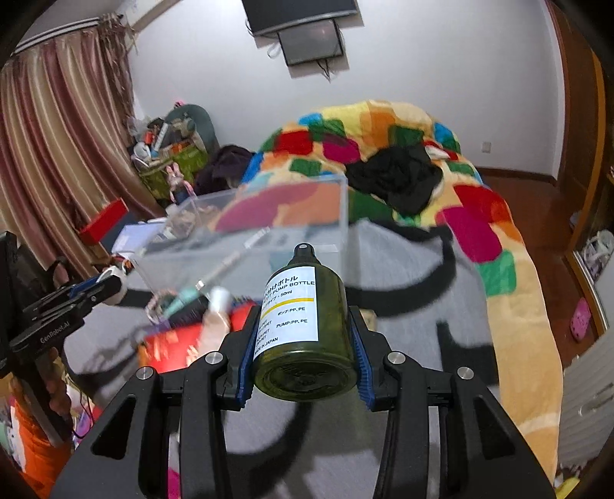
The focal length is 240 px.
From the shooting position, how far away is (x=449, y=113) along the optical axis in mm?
1250

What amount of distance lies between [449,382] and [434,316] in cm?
14.2

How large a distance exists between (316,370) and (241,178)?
1.011 meters

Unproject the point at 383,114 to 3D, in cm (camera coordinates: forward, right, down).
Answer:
(72.7, 30.3, -51.9)

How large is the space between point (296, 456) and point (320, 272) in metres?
0.130

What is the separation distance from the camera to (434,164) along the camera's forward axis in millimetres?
604

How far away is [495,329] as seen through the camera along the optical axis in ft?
0.895

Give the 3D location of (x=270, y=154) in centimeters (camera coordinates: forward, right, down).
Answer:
(82.9, -11.8, -37.6)

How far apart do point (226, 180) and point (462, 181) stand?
935 millimetres

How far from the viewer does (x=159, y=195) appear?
5.687ft

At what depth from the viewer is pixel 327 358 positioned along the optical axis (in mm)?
72

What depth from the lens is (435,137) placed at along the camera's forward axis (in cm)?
73.6

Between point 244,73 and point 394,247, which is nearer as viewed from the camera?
point 394,247

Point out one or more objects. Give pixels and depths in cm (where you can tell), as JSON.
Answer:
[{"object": "dark green pump bottle", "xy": [303, 329], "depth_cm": 7.9}, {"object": "red packet", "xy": [172, 345], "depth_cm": 18.3}, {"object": "clear box", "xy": [245, 238]}, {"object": "thin tube", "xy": [218, 271], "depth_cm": 22.4}]

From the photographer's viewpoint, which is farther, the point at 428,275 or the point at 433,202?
the point at 433,202

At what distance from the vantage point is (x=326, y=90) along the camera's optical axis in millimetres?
1377

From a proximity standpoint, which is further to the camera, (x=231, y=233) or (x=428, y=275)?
(x=231, y=233)

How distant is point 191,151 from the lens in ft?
5.187
